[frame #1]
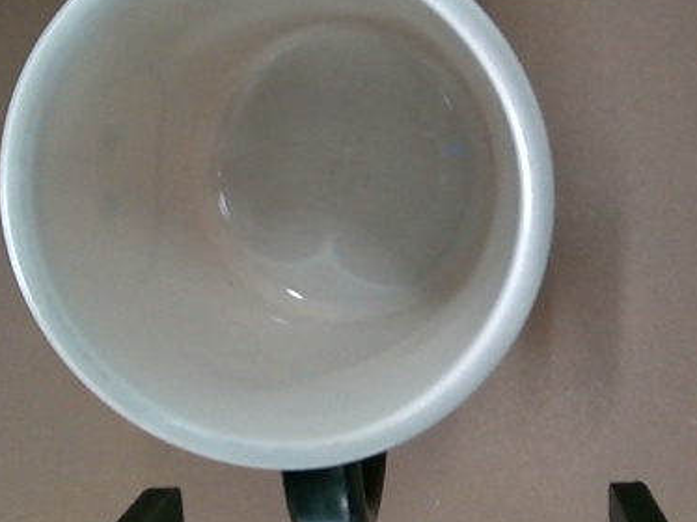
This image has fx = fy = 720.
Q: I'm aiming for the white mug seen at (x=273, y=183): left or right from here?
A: Left.
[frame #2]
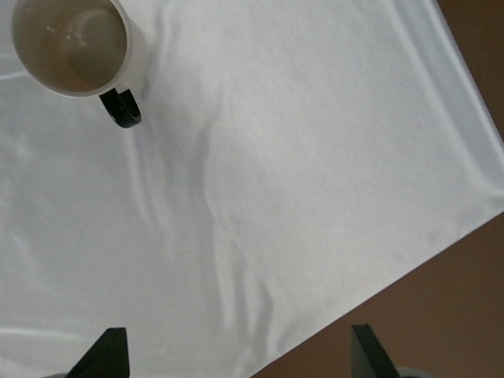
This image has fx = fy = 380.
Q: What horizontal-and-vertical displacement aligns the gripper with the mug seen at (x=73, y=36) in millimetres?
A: Left by 178 millimeters and up by 190 millimeters.
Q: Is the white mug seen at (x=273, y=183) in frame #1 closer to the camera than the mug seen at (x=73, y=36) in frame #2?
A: Yep.
